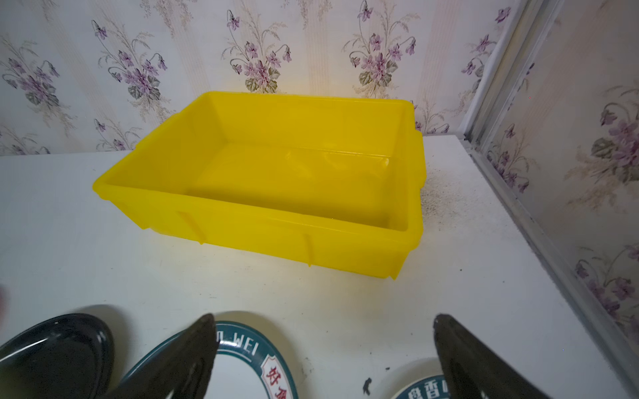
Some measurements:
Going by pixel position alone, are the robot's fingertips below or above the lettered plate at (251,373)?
above
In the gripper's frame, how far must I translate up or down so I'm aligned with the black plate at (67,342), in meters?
down 0.141
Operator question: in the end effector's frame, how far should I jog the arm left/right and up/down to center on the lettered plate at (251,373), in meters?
left 0.065, down 0.142
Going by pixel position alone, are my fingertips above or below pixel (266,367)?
above
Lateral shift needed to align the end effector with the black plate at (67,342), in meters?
left 0.262
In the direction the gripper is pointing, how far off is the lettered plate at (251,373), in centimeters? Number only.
5.6
